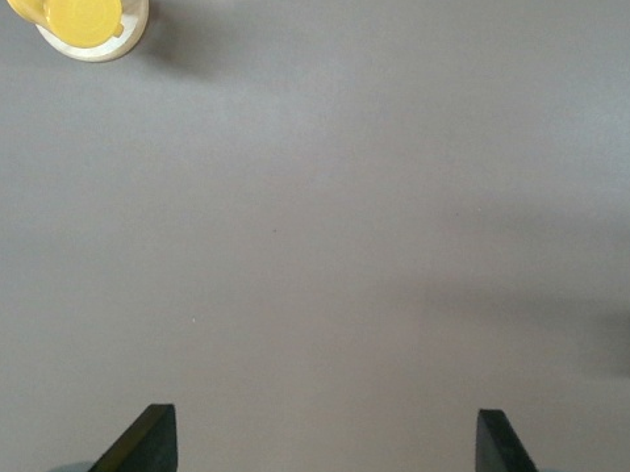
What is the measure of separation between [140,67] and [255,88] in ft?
0.444

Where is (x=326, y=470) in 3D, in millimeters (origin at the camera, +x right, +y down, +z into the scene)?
(16, 307, 662)

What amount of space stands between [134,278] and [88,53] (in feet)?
0.863

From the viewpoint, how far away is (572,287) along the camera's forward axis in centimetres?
58.4

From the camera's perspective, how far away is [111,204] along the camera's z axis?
63.5cm

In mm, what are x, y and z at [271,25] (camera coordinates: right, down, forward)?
(-47, -235, 577)

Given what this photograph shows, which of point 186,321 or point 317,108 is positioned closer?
point 317,108

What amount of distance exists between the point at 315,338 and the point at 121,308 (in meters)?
0.245

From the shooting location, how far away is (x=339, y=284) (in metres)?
0.618

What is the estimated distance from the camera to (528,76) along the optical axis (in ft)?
1.810

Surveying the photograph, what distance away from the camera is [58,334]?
2.207 feet

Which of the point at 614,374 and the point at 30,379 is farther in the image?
the point at 30,379

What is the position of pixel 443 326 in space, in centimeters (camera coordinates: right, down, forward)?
(15.8, 11.1, 61.1)

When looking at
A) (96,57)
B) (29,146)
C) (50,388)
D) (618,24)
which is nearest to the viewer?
(618,24)

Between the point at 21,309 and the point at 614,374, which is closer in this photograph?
the point at 614,374

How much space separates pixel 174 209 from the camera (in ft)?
2.057

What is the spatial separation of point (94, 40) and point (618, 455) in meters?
0.754

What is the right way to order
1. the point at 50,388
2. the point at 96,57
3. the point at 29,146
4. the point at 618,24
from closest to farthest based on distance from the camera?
the point at 618,24, the point at 96,57, the point at 29,146, the point at 50,388

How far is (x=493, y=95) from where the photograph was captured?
0.560m

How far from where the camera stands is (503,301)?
23.51 inches

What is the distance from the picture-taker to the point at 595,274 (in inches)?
22.76

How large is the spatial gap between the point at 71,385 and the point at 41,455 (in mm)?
114

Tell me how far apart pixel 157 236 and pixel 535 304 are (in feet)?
1.528
